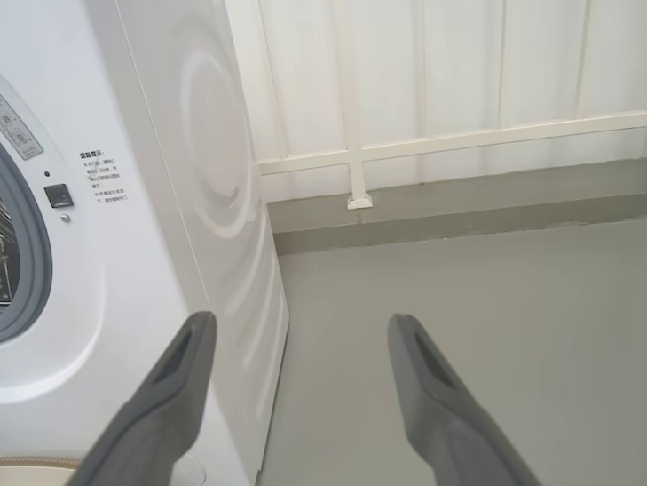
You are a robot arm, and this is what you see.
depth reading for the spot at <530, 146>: 139.4 cm
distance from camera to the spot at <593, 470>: 57.2 cm
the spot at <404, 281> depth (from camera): 107.5 cm
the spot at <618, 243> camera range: 109.1 cm
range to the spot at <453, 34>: 120.7 cm
